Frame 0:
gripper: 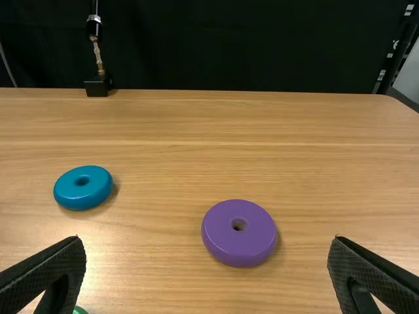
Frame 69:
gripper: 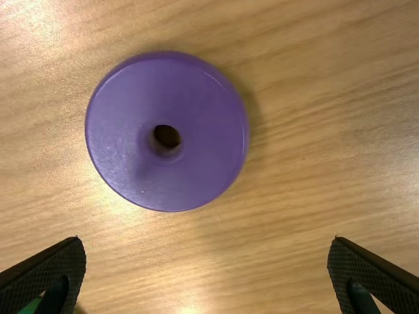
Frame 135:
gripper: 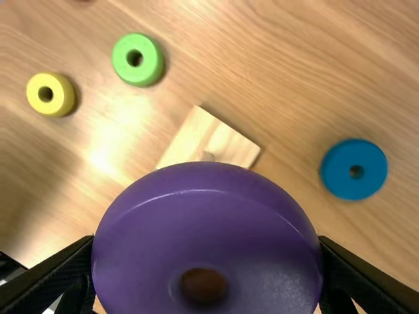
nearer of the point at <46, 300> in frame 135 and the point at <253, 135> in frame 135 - The point at <46, 300> in frame 135.
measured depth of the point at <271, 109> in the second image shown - 0.129 metres.
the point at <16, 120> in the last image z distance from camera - 0.298 metres.
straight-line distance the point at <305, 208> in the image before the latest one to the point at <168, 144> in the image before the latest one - 0.088 metres.
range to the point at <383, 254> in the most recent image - 0.299 metres.
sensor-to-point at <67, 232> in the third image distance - 0.320 metres.
